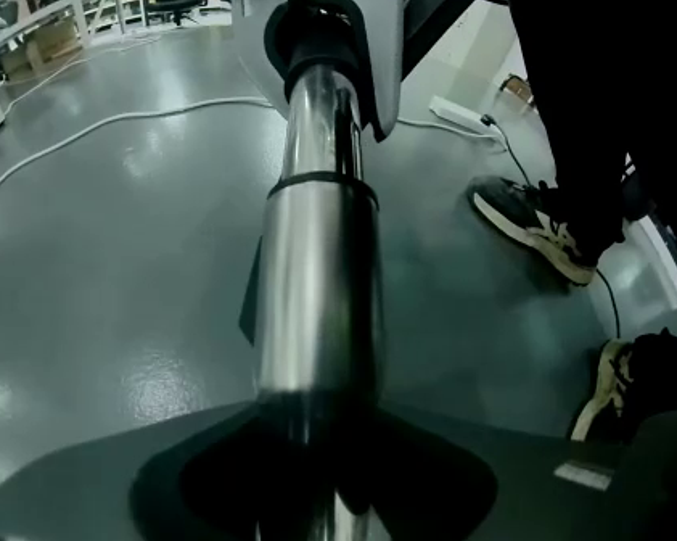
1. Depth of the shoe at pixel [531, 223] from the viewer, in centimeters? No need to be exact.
38 centimeters
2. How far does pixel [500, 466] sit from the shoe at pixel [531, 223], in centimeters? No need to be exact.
38 centimeters
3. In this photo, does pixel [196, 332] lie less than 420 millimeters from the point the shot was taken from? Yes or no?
yes
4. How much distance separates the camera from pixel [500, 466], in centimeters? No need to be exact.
20 centimeters
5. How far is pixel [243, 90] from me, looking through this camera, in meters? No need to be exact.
0.46 meters
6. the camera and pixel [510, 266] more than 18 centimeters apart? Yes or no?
yes
